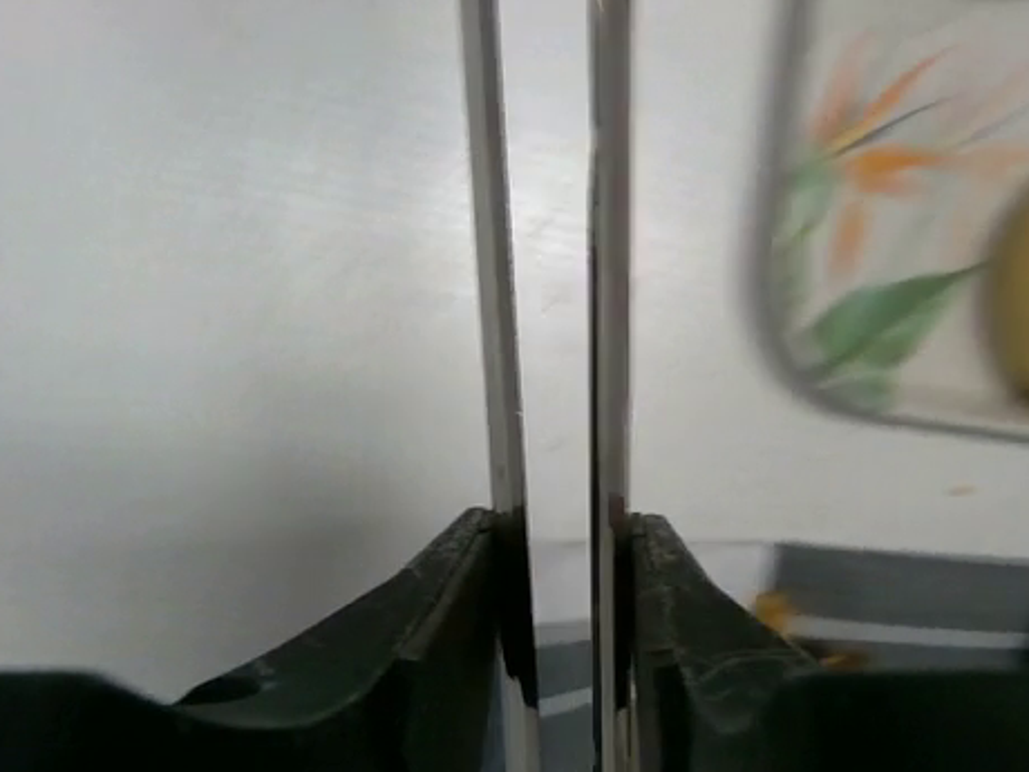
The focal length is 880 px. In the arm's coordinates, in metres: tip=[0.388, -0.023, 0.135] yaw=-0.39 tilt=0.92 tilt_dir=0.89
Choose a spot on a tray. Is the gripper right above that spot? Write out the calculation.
Tray: at (933, 88)
Where the gripper would land: (445, 485)
Offset right in the image ≈ 0.153 m
Offset up in the image ≈ 0.125 m
Image right, in the arm's axes = (cos(yaw), sin(yaw)) = (cos(-0.39), sin(-0.39)) = (0.925, -0.380)
Image up, in the arm's axes = (-sin(yaw), cos(yaw)) = (0.380, 0.925)
Move = offset right * image right + offset up * image up = 0.153 * (0.925, -0.380) + 0.125 * (0.380, 0.925) = (0.189, 0.057) m
New position = tip + move = (0.388, -0.023) + (0.189, 0.057) = (0.577, 0.034) m
Distance to move = sqrt(0.189^2 + 0.057^2) = 0.197 m
Lined up (within 0.02 m)? 0.197 >= 0.02, so no
